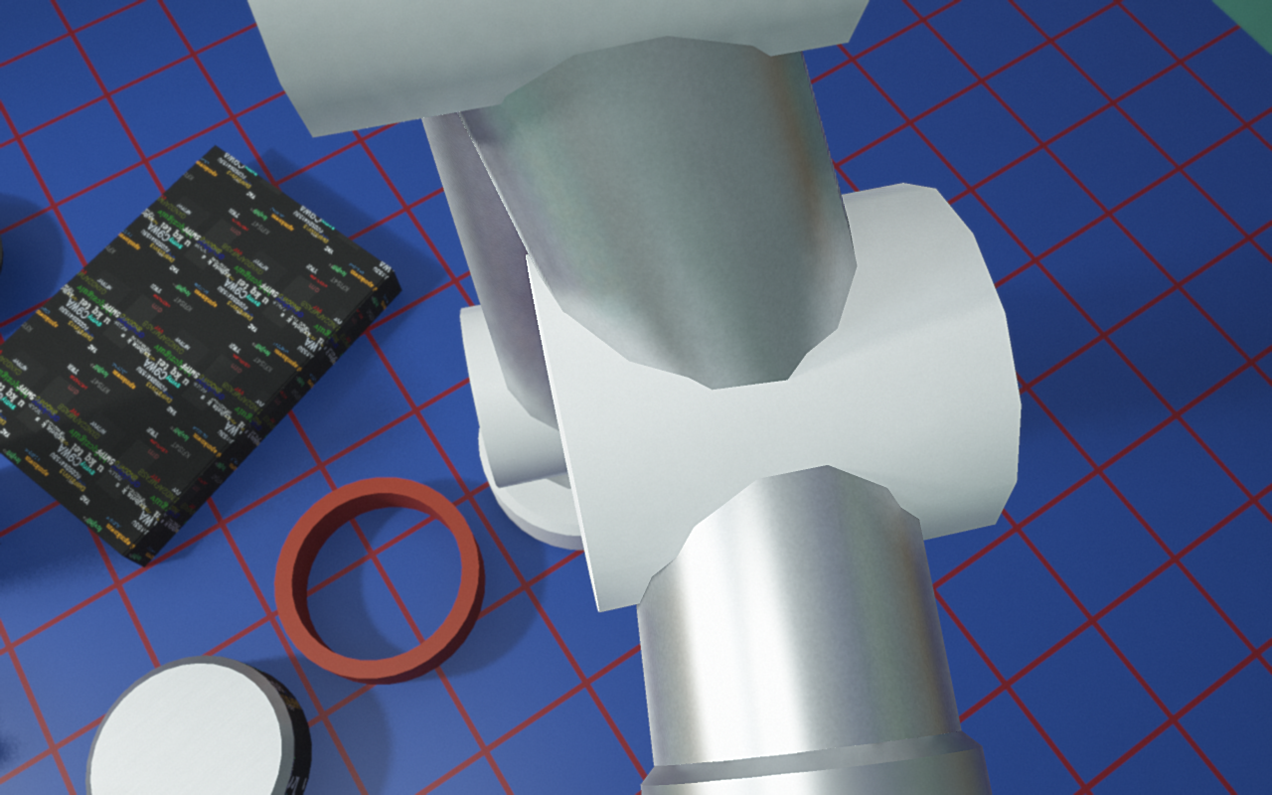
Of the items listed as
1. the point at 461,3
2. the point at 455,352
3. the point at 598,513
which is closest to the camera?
the point at 461,3

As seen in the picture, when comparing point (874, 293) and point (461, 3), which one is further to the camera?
point (874, 293)

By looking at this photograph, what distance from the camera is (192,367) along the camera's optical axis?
508 mm

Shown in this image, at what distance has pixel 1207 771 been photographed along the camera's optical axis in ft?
1.52

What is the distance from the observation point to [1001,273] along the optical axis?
1.824 feet

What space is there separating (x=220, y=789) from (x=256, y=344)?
0.675 ft

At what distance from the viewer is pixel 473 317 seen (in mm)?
404

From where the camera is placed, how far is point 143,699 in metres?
0.44

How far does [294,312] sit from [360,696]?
18.9 cm

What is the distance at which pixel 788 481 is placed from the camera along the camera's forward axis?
0.18 m

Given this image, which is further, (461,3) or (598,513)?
(598,513)

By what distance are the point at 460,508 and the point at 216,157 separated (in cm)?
23.2

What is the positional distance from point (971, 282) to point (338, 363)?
1.334 feet

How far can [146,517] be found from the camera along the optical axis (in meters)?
0.48

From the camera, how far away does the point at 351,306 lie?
20.51 inches

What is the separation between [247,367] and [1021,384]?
1.264 feet

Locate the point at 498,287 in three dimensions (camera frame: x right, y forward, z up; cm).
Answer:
(-3.4, 26.1, 2.7)

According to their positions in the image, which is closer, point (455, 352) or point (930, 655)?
point (930, 655)

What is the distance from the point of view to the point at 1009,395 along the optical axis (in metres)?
0.18

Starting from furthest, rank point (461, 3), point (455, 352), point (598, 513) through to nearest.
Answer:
point (455, 352) > point (598, 513) > point (461, 3)

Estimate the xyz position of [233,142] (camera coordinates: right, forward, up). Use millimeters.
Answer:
(-225, 584, 142)

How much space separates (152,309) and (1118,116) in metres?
0.53

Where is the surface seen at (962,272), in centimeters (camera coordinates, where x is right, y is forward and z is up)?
(5.9, 18.8, 2.2)
